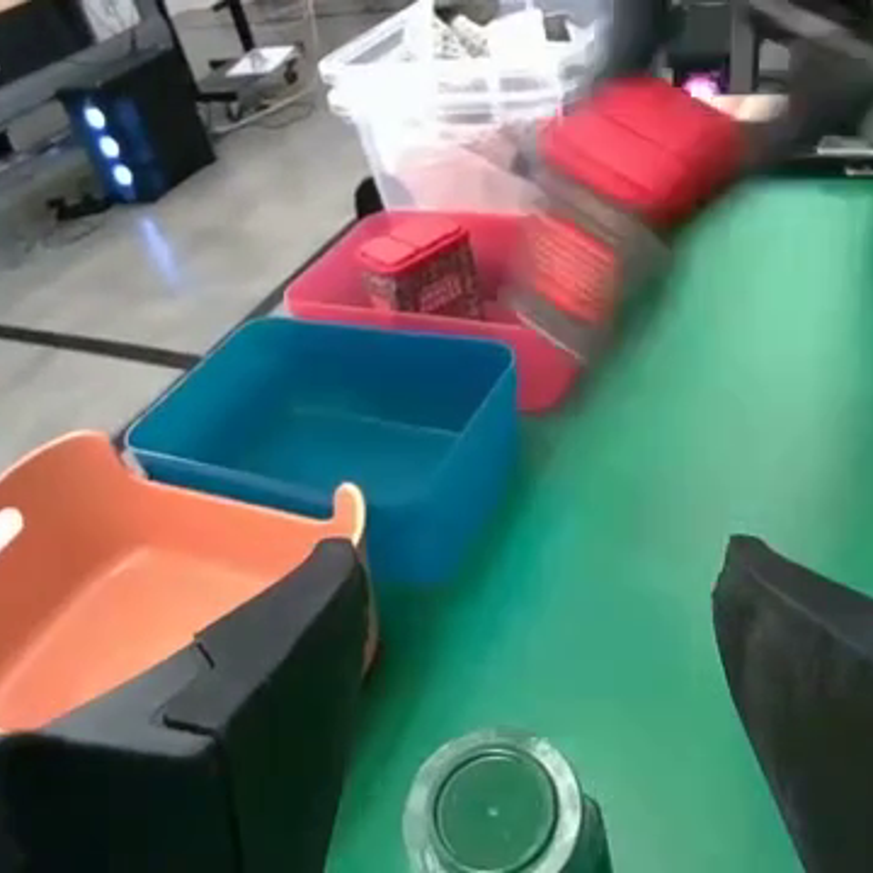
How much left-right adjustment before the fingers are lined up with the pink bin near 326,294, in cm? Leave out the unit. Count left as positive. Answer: +10.5
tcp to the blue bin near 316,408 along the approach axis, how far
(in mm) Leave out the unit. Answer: 404
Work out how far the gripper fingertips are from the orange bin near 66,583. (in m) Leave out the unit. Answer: 0.383
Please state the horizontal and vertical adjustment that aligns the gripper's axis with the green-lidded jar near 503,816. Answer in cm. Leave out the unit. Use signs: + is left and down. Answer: +0.1, +9.8
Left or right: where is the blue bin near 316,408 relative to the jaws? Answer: left
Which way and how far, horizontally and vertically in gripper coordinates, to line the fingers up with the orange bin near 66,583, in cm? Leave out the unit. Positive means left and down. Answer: +22.4, +15.6
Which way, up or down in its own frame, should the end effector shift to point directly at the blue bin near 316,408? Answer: down
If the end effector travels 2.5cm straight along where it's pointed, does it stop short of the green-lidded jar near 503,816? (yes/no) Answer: Yes.
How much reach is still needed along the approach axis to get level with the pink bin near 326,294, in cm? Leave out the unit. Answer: 42.9
